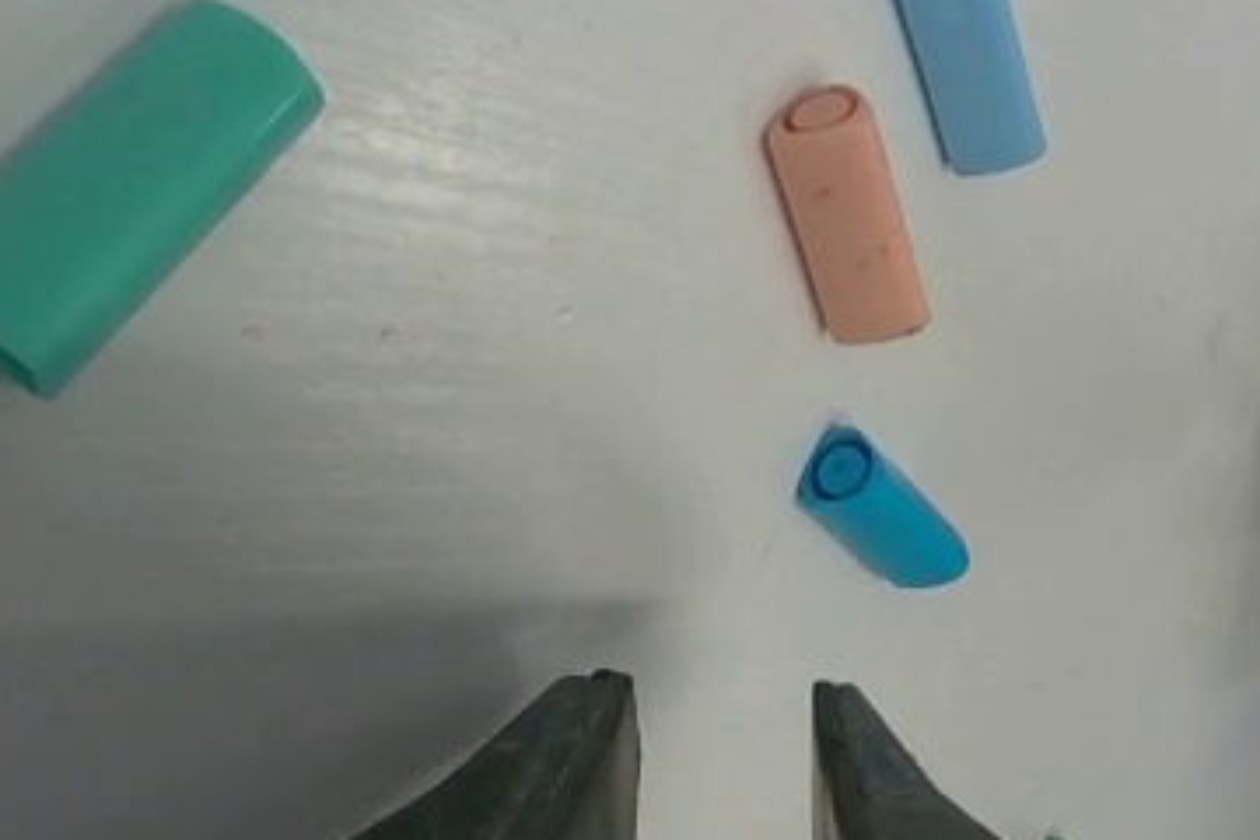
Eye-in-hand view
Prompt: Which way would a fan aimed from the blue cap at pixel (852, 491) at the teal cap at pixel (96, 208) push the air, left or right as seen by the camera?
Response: left

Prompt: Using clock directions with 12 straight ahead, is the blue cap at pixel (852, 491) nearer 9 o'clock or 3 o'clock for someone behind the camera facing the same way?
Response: 3 o'clock

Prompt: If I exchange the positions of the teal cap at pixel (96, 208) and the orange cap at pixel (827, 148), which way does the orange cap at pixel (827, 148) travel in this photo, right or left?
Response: left

